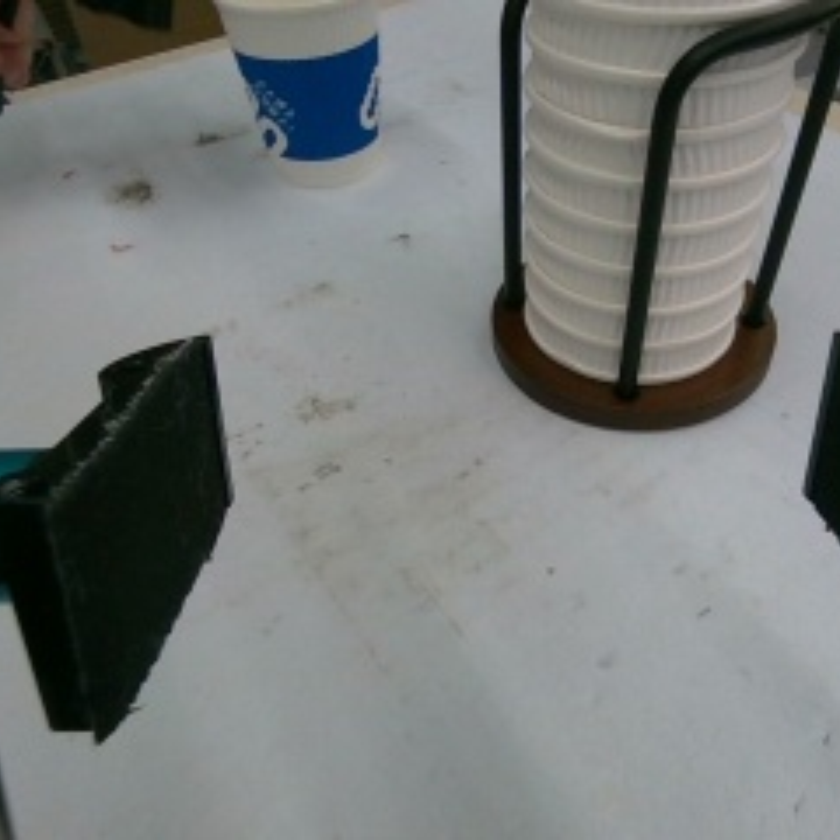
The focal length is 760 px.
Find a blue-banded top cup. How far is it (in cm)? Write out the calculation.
Location: (306, 43)
Edges: (250, 92), (379, 92)
Size in pixels = 379 - 250 = 129 px
Real size ≈ 6.3 cm
Depth = focal length · real size / size in pixels = 760 · 6.3 / 129 = 37.1 cm
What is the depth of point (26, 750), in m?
0.20
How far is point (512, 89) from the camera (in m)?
0.24
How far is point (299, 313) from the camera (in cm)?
32.1
